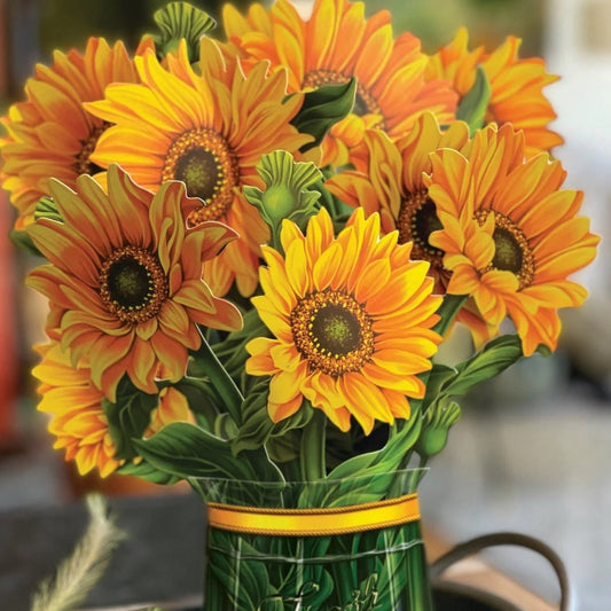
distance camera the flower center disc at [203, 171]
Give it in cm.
56.8 cm
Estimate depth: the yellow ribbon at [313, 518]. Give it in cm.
56.6 cm
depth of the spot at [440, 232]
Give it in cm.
55.7 cm
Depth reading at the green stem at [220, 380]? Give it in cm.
57.5 cm
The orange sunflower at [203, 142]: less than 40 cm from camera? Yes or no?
No
